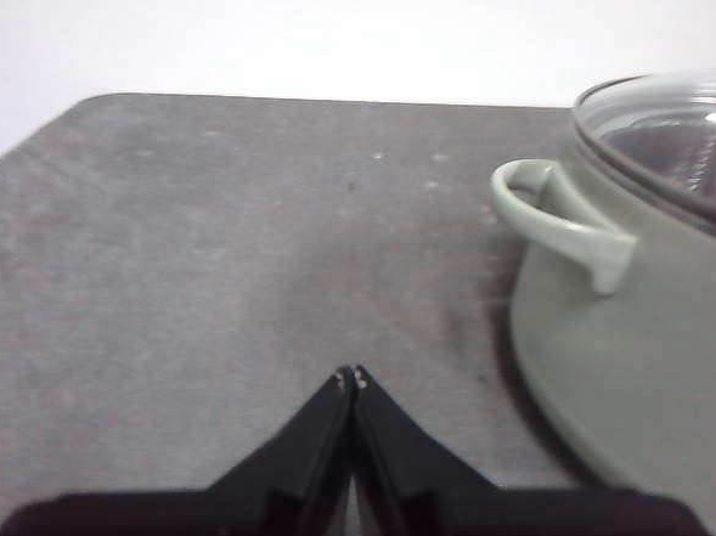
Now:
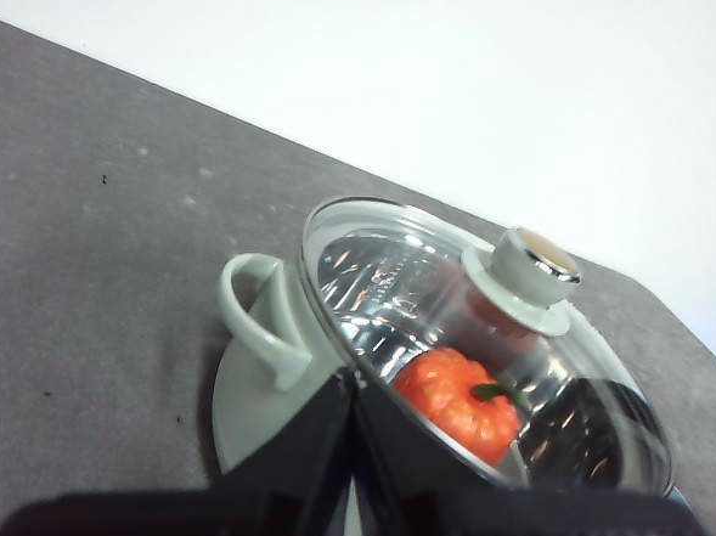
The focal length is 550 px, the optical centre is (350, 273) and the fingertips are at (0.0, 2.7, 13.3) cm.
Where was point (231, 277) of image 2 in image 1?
[505, 183]
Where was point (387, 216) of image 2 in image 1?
[674, 98]
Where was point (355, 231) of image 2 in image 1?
[641, 121]
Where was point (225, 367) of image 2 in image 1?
[520, 302]
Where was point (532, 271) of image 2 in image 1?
out of view
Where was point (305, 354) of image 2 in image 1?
[625, 237]
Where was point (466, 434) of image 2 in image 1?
out of view
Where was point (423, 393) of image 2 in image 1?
out of view
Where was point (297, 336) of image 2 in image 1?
[605, 222]
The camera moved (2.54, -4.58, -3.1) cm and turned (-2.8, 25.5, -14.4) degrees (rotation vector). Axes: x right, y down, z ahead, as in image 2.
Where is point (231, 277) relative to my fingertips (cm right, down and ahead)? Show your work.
Same point in image 1: (505, 183)
Lens distortion: small
Corrected for the turn = (505, 183) rotated by (2.8, -25.5, 14.4) degrees = (279, 168)
Shift in y = 168 - 277 = -109 px
Pixels from centre = 168 - 273 = -105 px
Depth = (focal length × move down - pixels from centre × move ahead) / shift = (550 × (-4.58) - (-105) × (-3.1)) / (-109) = (-2519 - 325.5) / (-109) = -2844.5 / (-109) = 26.1 cm
Right of the camera = (x - centre x) × depth / focal length = (231 - 350) × 26.1 / 550 = -5.6 cm
Down from the camera = (y - centre y) × depth / focal length = (277 - 273) × 26.1 / 550 = 0.2 cm
From the fingertips = (right, down, depth) - fingertips = (-5.6, 0.2, 26.1) - (0.0, 2.7, 13.3) = (-5.6, -2.5, 12.8) cm
Between the fingers? no
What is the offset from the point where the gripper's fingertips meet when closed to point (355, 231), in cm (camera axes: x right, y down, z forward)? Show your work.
Same point in image 1: (641, 121)
Lens distortion: small
Corrected for the turn = (641, 121) rotated by (2.8, -25.5, 14.4) degrees = (404, 153)
Shift in y = 153 - 231 = -78 px
Pixels from centre = 153 - 273 = -120 px
Depth = (focal length × move down - pixels from centre × move ahead) / shift = (550 × (-4.58) - (-120) × (-3.1)) / (-78) = (-2519 - 372) / (-78) = -2891 / (-78) = 37.1 cm
Right of the camera = (x - centre x) × depth / focal length = (355 - 350) × 37.1 / 550 = 0.3 cm
Down from the camera = (y - centre y) × depth / focal length = (231 - 273) × 37.1 / 550 = -2.8 cm
From the fingertips = (right, down, depth) - fingertips = (0.3, -2.8, 37.1) - (0.0, 2.7, 13.3) = (0.3, -5.5, 23.8) cm
Between the fingers? no
